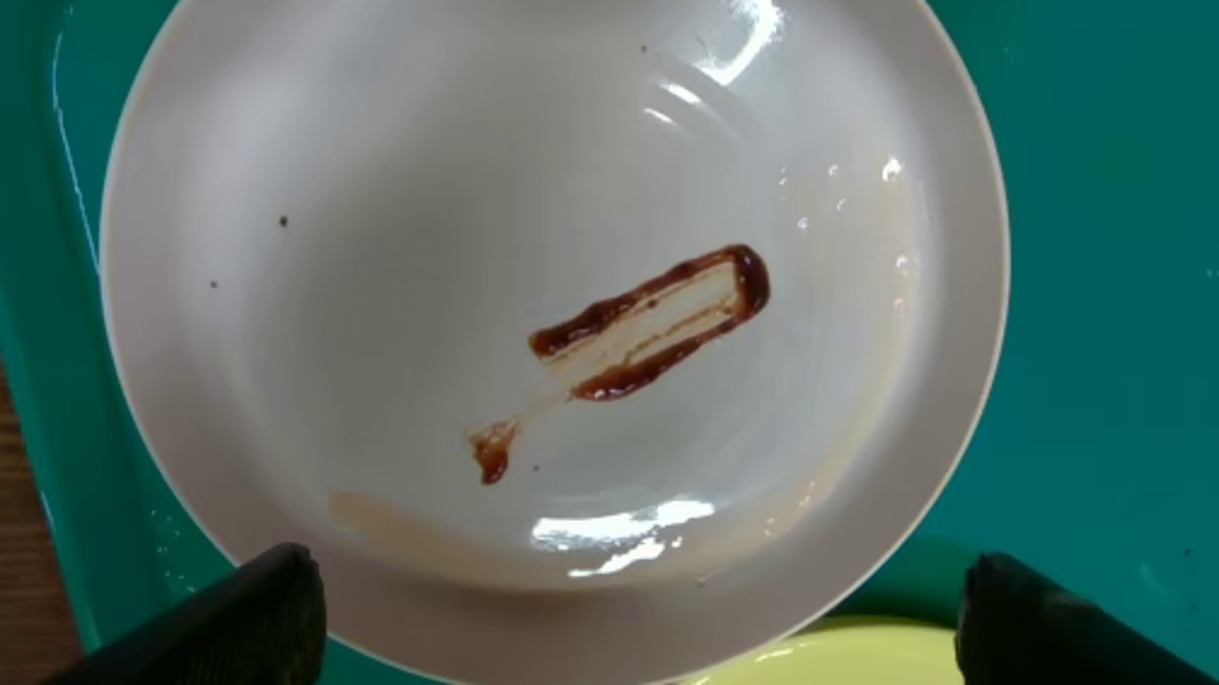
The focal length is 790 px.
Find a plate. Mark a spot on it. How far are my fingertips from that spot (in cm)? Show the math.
Where the fingertips would meet: at (637, 587), depth ~ 9.5 cm
Plate: at (555, 248), depth ~ 17.6 cm
Forward = object depth - fingertip depth = 17.6 - 9.5 = 8.1 cm
Right of the fingertips ~ -1.9 cm
Down from the fingertips ~ -4.7 cm
Total distance = sqrt(forward**2 + right**2 + down**2) = sqrt(8.1**2 + (-1.9)**2 + (-4.7)**2) = 9.6 cm
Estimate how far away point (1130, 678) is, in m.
0.064
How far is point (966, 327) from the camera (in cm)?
16.4
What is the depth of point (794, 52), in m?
0.160
